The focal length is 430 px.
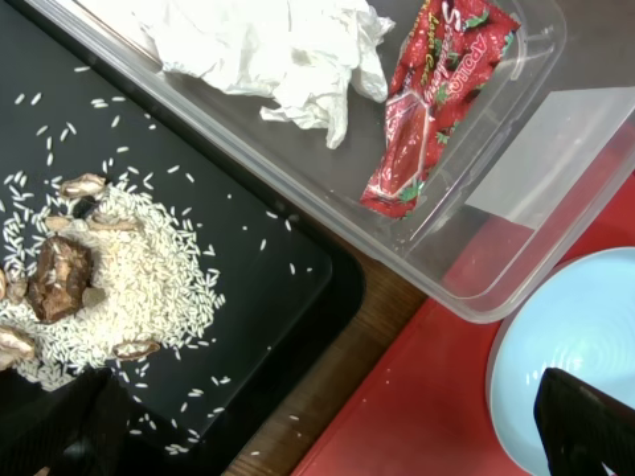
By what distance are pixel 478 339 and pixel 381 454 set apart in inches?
4.26

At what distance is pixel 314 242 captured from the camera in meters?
0.27

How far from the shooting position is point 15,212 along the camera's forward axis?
236 millimetres

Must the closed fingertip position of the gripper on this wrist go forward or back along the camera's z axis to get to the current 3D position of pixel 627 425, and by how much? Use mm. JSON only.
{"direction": "back", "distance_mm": 30}

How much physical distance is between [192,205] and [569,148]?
198mm

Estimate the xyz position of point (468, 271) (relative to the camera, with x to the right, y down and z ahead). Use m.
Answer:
(0.075, 0.017, 0.210)

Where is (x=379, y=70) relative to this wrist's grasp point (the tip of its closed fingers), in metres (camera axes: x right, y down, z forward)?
(0.029, -0.117, 0.118)

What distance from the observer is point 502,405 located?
312 millimetres

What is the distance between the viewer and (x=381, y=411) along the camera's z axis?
300 mm

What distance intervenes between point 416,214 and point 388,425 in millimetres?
152

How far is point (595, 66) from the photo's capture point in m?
0.23

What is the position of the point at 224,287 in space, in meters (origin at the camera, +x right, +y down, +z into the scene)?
(-0.056, 0.030, 0.263)

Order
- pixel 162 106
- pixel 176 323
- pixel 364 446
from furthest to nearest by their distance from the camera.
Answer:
pixel 364 446 → pixel 176 323 → pixel 162 106

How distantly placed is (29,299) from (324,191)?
0.17 metres

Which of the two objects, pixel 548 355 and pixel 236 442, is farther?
pixel 548 355

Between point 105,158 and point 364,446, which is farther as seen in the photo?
point 364,446

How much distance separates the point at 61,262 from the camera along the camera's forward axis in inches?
8.85

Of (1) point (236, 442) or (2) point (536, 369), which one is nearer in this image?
(1) point (236, 442)

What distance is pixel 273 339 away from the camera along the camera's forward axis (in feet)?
0.91

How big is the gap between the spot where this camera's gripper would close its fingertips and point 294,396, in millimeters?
207

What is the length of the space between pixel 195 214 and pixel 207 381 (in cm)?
10.7

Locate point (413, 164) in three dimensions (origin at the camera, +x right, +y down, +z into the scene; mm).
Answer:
(54, -41, 241)

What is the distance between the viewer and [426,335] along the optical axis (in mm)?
293

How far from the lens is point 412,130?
23.8 centimetres

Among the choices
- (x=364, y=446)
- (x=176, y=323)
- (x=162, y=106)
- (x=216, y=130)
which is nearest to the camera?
(x=216, y=130)

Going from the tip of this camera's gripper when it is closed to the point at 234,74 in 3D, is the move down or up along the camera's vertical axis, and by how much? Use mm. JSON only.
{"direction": "up", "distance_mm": 111}

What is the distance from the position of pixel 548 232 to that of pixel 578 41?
14.2 centimetres
